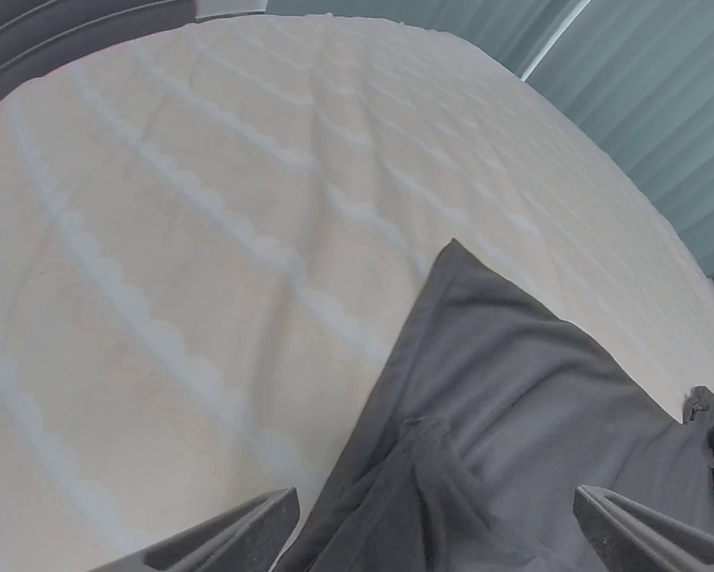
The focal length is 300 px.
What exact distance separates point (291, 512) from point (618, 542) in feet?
0.330

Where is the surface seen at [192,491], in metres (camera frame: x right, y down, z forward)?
(-0.078, 0.084, 0.110)

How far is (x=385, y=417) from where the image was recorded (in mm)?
143

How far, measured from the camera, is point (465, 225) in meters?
0.266

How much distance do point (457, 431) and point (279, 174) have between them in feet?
0.710

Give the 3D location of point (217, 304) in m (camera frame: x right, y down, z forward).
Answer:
(-0.077, 0.008, 0.164)

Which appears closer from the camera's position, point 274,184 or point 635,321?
point 274,184

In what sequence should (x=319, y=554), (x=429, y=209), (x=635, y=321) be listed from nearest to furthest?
(x=319, y=554)
(x=429, y=209)
(x=635, y=321)

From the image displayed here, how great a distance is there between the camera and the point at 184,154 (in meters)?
0.222

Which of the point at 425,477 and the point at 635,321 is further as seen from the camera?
the point at 635,321

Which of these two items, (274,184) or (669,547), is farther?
(274,184)

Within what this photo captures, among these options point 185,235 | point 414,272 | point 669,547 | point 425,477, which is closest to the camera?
point 669,547

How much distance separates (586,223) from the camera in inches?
15.22

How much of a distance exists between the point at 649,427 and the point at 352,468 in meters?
0.314

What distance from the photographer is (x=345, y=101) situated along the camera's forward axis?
0.331m

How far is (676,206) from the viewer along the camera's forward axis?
949mm

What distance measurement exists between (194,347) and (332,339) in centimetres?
7.3

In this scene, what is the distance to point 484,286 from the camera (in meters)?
0.206

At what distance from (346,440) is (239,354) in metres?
0.070

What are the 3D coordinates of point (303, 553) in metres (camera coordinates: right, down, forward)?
(-0.030, 0.109, 0.098)

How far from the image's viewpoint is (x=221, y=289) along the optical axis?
6.66 inches

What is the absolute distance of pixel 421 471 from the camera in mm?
128

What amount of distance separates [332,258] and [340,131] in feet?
0.522
